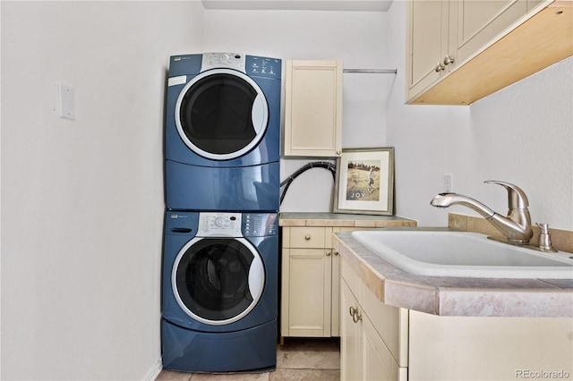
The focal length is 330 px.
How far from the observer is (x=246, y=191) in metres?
1.95

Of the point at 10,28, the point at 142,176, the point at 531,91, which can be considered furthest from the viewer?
the point at 142,176

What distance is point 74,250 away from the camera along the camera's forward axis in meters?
1.20

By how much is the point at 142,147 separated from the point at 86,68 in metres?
0.52

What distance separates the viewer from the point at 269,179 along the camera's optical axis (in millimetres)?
1962

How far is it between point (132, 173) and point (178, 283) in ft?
2.30

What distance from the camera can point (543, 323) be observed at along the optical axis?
64 centimetres

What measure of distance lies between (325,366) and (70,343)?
4.65ft

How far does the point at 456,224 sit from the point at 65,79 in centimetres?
173

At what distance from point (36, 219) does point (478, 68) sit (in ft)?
4.83

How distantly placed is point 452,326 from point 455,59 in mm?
827

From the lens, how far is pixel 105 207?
1.37 m

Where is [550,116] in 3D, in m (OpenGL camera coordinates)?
(0.84, 0.24, -1.05)

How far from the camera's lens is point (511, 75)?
1.14 m

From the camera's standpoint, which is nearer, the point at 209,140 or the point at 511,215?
the point at 511,215

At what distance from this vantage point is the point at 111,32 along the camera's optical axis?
4.60ft

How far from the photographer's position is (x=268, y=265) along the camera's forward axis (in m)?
1.94

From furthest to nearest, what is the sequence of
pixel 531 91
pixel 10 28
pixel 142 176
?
pixel 142 176 → pixel 531 91 → pixel 10 28

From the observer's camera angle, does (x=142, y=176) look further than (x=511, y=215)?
Yes

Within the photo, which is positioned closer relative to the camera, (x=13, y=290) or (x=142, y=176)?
(x=13, y=290)

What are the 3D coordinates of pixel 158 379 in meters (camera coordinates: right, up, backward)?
(-0.72, -1.05, -1.84)

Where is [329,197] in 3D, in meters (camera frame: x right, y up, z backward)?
(0.35, -0.06, -2.75)

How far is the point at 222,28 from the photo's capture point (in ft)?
9.15
